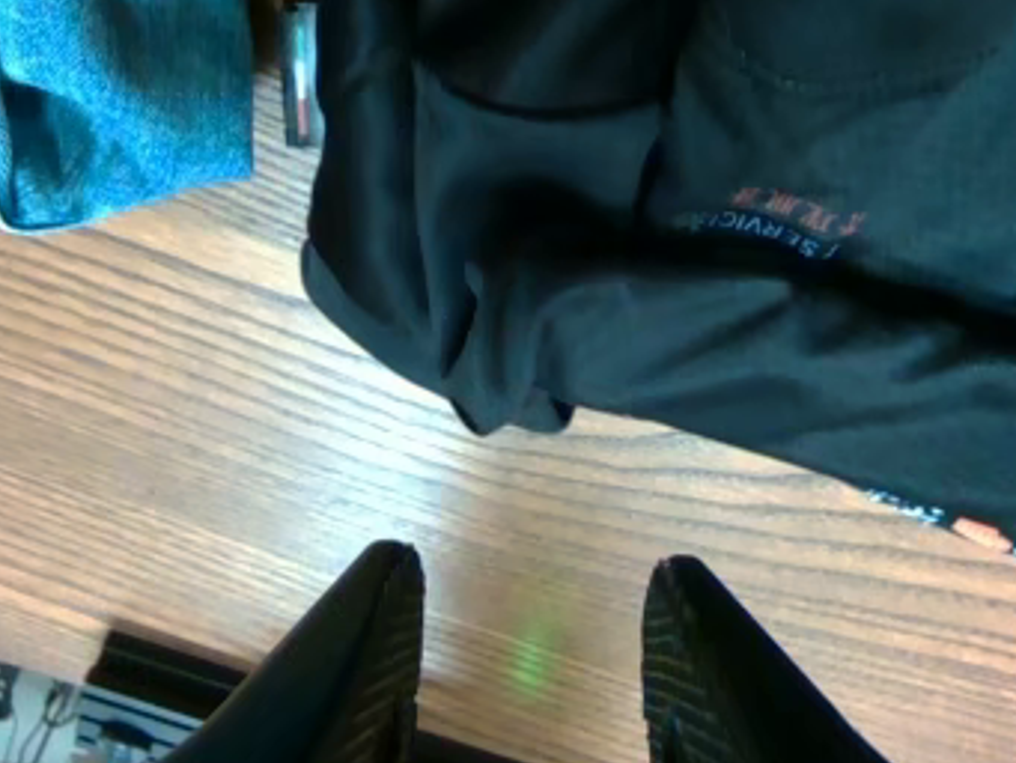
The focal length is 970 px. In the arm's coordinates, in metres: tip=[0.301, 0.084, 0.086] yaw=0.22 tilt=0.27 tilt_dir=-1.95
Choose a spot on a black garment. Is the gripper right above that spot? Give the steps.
Black garment: pixel (910, 108)
Spot straight below the gripper: (617, 127)
Gap right in the image ≈ 0.047 m
Gap up in the image ≈ 0.006 m
Image right, in the arm's axes = (cos(yaw), sin(yaw)) = (cos(0.22), sin(0.22)) = (0.976, 0.218)
Image up, in the arm's axes = (-sin(yaw), cos(yaw)) = (-0.218, 0.976)
Move = gap right * image right + gap up * image up = 0.047 * (0.976, 0.218) + 0.006 * (-0.218, 0.976) = (0.045, 0.016) m
New position = tip + move = (0.301, 0.084) + (0.045, 0.016) = (0.346, 0.100) m
Length of the move = sqrt(0.045^2 + 0.016^2) = 0.048 m
Lined up (within 0.02 m)? 0.048 >= 0.02, so no
